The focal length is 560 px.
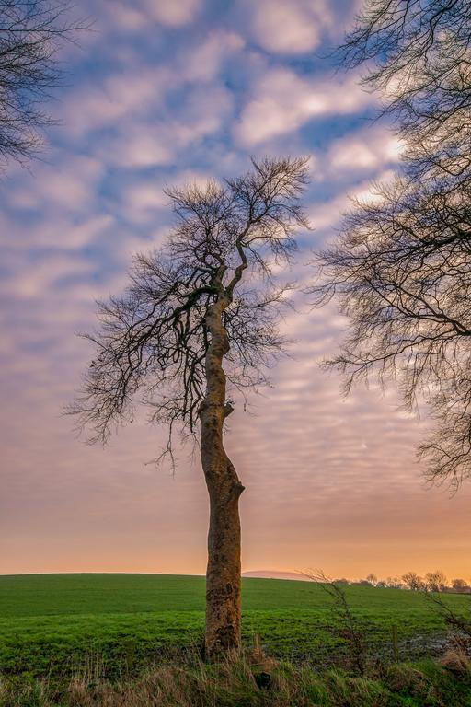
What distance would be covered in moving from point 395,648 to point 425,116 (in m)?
14.4

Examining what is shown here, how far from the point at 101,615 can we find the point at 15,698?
2721 cm

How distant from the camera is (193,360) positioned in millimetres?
17047

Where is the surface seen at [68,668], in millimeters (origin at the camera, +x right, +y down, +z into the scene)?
(-4548, 8582, 15367)

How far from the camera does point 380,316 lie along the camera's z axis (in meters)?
13.2

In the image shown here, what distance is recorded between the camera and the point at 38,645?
66.3 ft

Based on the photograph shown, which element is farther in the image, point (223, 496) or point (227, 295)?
point (227, 295)

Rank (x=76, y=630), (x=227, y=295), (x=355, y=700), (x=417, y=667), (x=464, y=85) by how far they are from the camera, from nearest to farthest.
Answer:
(x=355, y=700) < (x=417, y=667) < (x=464, y=85) < (x=227, y=295) < (x=76, y=630)

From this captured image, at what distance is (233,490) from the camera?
12.3 metres

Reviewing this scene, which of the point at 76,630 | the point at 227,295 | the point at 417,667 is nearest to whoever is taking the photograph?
the point at 417,667

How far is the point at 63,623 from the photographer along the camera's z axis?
89.8 feet

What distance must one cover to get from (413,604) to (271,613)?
17216mm

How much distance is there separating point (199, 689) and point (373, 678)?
2.19 meters

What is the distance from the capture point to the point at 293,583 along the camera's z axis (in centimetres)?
6781

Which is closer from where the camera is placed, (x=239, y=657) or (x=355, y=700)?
(x=355, y=700)

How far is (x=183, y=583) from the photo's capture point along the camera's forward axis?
63.2m

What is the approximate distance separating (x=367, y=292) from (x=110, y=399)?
26.4ft

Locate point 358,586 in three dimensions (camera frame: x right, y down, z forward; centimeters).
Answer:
(1401, 2661, 6438)

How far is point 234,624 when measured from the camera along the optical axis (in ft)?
37.6

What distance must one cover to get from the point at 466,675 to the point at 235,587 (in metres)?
5.75

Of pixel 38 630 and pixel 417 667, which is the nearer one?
pixel 417 667

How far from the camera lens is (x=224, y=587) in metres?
11.6

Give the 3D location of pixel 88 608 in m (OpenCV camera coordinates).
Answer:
(-9.81, 17.00, 37.72)
